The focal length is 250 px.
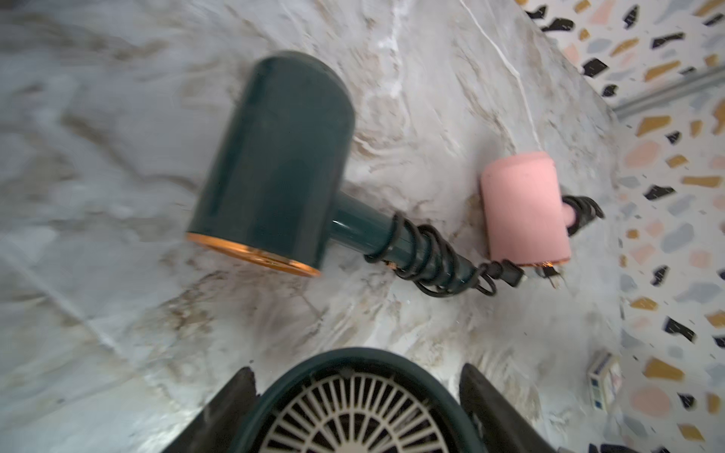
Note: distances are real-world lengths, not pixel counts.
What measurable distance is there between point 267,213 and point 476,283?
212 mm

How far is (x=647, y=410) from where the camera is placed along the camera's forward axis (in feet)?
1.715

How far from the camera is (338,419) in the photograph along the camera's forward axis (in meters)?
0.068

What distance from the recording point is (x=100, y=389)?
14.0 cm

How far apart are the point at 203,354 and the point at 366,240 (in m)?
0.127

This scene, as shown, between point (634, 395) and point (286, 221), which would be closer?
point (286, 221)

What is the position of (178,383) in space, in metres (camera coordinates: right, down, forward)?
(-0.112, 0.086, 0.157)

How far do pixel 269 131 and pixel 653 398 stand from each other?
33.00 inches

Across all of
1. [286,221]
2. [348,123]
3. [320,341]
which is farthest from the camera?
[320,341]

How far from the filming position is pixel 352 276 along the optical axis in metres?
0.222

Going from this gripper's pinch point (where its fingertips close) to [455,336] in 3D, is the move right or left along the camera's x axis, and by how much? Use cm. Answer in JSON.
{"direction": "right", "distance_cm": 10.8}

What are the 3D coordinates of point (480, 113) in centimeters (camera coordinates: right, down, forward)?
(15.6, -14.6, 32.5)

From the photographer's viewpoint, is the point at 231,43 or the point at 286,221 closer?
the point at 286,221

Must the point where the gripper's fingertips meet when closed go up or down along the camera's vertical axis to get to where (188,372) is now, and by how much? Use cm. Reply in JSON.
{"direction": "down", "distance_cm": 3.0}

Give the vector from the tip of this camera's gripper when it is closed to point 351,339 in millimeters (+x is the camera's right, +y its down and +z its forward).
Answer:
(-6, 33, 123)

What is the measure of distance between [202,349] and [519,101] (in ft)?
1.547

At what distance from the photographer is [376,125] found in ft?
0.795

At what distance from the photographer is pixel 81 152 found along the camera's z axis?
5.56 inches

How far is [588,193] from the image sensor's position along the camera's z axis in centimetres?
48.6

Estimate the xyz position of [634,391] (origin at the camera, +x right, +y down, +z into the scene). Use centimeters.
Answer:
(58.9, 31.0, 54.0)

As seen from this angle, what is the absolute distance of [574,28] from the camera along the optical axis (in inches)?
18.07

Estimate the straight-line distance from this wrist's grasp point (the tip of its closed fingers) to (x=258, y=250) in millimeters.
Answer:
68

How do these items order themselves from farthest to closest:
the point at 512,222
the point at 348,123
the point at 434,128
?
the point at 434,128, the point at 512,222, the point at 348,123

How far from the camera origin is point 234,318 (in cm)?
17.5

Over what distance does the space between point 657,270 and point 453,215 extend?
586 mm

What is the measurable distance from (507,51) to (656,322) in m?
0.605

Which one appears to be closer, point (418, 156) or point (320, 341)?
point (320, 341)
